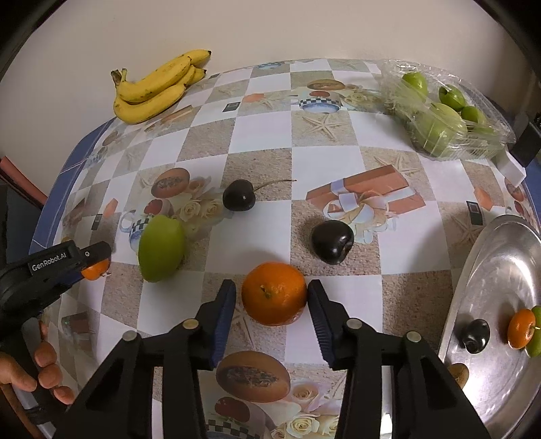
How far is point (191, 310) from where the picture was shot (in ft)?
0.475

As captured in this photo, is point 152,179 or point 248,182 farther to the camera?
point 152,179

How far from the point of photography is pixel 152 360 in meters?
0.061

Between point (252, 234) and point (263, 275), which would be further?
point (252, 234)

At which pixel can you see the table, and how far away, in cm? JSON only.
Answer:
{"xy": [338, 162], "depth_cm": 17.2}

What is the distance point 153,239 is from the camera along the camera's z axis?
137 mm

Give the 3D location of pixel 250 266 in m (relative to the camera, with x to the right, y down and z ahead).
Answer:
(-0.014, 0.026, 0.151)

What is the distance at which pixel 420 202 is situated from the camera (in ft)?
0.468

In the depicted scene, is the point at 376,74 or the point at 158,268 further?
the point at 376,74

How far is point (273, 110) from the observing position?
21.9 cm

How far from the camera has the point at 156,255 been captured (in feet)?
0.445

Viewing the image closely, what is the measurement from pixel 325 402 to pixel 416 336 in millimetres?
85

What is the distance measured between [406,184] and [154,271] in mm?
220

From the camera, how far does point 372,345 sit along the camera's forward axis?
2.42 inches

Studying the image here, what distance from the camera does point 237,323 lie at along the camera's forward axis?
13.6 cm

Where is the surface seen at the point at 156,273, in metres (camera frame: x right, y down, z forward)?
(-0.085, 0.031, 0.138)

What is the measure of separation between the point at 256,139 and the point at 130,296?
0.668 ft

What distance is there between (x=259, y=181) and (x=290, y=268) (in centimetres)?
9.2

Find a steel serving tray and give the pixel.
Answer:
[500, 270]
